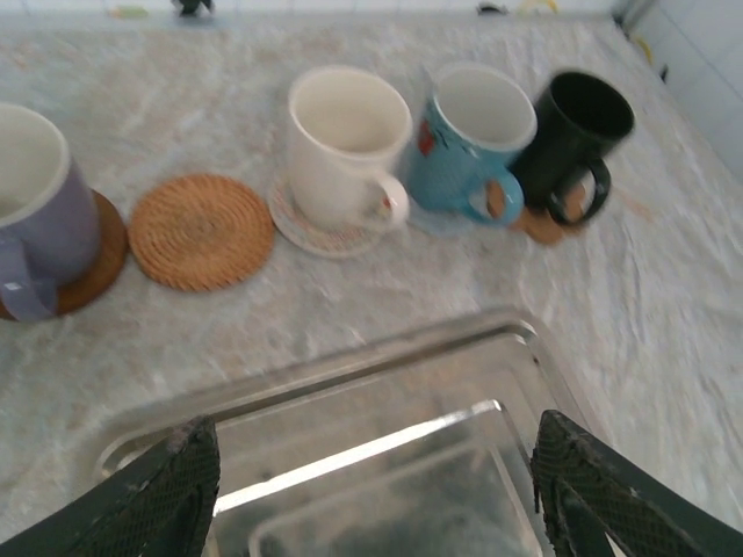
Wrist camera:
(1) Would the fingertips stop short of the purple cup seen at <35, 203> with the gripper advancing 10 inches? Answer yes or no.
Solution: no
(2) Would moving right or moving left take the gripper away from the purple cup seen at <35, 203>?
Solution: right
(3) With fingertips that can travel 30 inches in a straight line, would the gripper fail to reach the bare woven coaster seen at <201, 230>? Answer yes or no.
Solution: no
